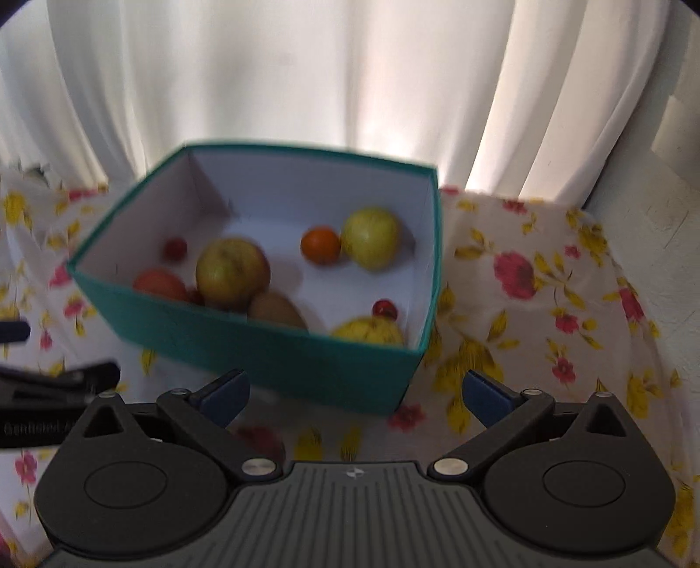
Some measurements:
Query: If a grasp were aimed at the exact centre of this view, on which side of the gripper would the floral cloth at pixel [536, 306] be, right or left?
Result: Right.
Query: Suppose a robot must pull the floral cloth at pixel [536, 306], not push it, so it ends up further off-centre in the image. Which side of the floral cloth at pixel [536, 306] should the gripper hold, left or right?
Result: Right.
